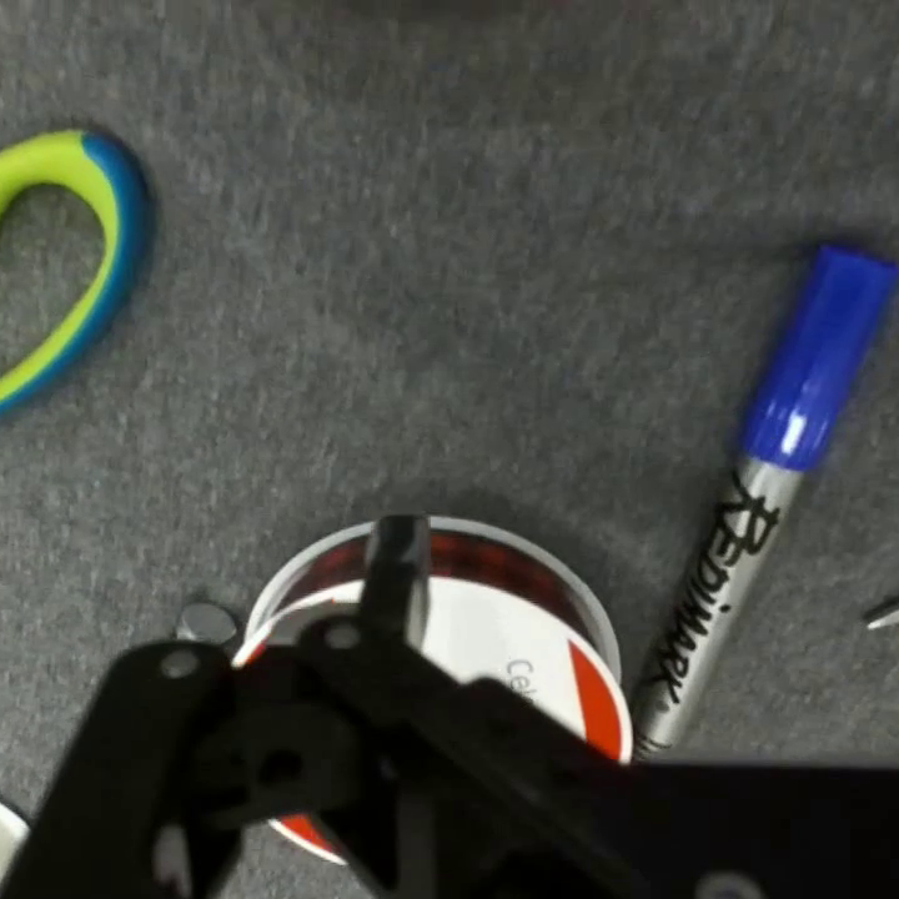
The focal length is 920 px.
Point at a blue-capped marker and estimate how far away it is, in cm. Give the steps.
Position in the image: (824, 345)
Edges: (723, 492), (785, 518)
Apparent size = √((785 − 723)² + (518 − 492)²) = 67 px
Real size ≈ 1.4 cm
Depth = focal length × real size / apparent size = 920 × 1.4 / 67 = 19.2 cm
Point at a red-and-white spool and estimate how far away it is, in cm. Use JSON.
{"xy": [518, 628], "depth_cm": 20.4}
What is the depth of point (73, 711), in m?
0.254
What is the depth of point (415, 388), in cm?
20.4
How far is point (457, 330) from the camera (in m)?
0.197
